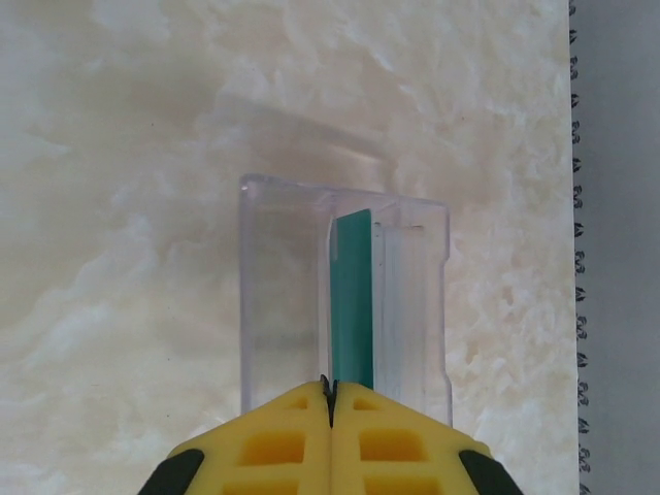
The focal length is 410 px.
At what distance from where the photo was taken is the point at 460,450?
0.063 metres

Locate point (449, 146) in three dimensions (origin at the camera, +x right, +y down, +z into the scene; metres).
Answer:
(0.071, -0.063, 0.243)

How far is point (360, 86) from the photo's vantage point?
0.694 feet

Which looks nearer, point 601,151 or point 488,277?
point 488,277

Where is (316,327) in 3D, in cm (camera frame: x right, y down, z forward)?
(-0.7, 3.6, 19.5)

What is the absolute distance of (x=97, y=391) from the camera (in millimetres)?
149

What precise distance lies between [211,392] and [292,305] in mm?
51

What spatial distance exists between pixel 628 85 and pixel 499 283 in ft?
0.700

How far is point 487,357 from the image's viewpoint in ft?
0.836

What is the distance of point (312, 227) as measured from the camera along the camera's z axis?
0.641 feet

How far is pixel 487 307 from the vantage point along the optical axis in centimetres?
25.6

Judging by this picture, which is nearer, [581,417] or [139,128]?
[139,128]

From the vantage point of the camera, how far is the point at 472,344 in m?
0.249

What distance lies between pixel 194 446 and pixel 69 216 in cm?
11.8

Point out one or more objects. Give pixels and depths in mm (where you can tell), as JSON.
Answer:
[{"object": "card", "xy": [353, 299]}, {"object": "small stand", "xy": [279, 299], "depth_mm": 186}]

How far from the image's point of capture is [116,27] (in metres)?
0.155

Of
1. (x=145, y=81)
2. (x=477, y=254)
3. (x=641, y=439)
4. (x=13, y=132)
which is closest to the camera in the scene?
(x=13, y=132)

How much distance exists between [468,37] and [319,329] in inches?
8.07
